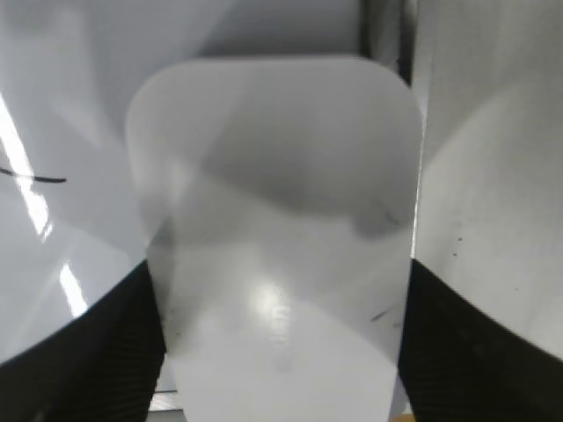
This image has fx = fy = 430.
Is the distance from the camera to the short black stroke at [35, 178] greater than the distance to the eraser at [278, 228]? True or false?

true

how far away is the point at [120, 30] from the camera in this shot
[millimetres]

104 millimetres

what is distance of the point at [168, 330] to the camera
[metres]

0.110 metres

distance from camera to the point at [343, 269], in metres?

0.099 metres

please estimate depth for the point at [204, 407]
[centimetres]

12.3 centimetres

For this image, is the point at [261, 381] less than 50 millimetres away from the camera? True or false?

false

